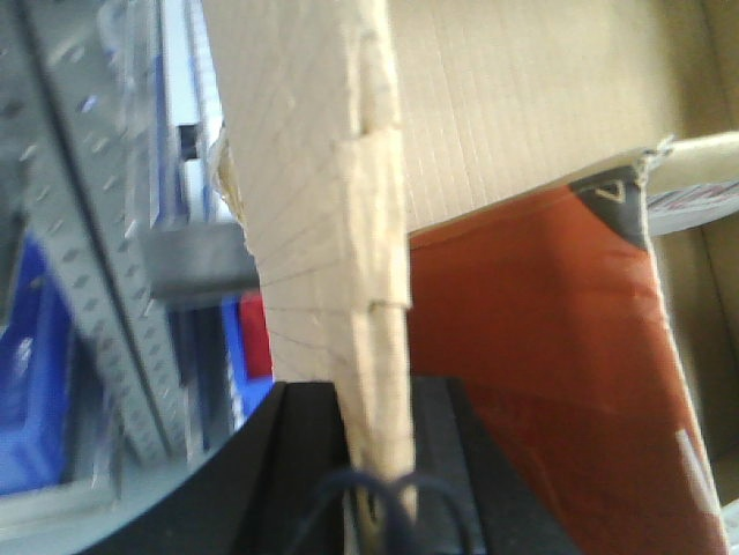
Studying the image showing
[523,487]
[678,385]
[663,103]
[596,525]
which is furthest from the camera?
[663,103]

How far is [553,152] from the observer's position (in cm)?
31.2

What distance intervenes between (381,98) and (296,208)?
0.041m

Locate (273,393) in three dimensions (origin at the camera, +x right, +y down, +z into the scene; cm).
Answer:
(-1.4, 2.4, 9.8)

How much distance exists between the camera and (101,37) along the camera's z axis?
0.353 m

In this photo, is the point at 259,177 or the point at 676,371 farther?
the point at 259,177

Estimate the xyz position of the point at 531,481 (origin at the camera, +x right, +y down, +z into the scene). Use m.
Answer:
(0.051, 0.067, 0.168)

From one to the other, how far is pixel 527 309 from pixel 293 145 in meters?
0.072

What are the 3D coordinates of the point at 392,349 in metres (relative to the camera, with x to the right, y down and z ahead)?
(0.005, 0.014, 0.080)

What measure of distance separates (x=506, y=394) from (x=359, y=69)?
11.8 cm

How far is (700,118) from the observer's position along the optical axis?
342 millimetres

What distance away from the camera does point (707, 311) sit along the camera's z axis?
1.077 feet

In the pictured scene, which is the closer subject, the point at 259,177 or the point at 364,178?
the point at 364,178

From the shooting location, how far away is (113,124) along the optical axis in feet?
1.323

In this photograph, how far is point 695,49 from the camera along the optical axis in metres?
0.346

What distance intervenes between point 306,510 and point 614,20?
1.129 ft

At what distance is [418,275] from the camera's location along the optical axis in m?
0.190

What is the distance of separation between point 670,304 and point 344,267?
296mm

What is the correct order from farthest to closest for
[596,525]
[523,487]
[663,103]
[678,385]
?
1. [663,103]
2. [596,525]
3. [678,385]
4. [523,487]

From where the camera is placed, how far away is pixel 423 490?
0.072m

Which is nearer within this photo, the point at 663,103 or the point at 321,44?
the point at 321,44

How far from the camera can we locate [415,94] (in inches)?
11.44
